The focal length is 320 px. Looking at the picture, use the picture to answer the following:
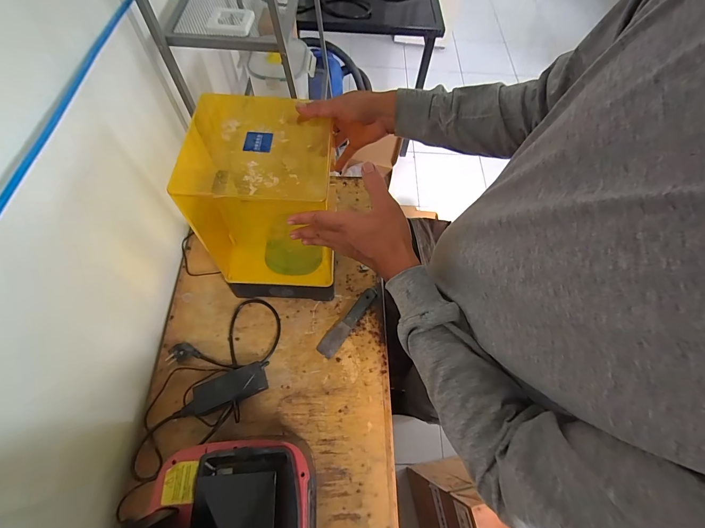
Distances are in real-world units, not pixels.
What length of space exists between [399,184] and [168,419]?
1.437 metres

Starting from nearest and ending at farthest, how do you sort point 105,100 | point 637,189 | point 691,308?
point 691,308
point 637,189
point 105,100

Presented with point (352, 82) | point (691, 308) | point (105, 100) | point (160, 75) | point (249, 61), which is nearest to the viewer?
point (691, 308)

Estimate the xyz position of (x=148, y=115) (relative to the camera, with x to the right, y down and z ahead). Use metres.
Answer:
(-0.415, -0.303, 0.647)

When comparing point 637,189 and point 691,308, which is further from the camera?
point 637,189

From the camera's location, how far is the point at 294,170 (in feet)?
1.469

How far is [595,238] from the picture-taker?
209mm

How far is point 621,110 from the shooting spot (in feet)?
0.705

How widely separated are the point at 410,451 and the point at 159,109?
52.20 inches

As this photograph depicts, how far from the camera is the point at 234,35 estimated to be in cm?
63.6

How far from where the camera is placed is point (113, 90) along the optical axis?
0.571 metres

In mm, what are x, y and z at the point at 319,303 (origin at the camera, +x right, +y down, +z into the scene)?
(-76, 93, 742)

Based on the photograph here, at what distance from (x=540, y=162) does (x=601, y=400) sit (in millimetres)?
194

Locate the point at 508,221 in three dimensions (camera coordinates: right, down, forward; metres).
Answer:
(0.146, -0.040, 0.296)

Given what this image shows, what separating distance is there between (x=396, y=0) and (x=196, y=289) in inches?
51.85

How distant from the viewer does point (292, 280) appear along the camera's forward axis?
67.8cm

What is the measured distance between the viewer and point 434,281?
1.378 feet

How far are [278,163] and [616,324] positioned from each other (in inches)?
16.25

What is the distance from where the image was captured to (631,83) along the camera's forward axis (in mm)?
212

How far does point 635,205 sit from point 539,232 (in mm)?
75

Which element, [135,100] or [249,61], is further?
[249,61]

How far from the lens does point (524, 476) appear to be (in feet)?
0.802

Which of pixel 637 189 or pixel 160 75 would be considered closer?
pixel 637 189
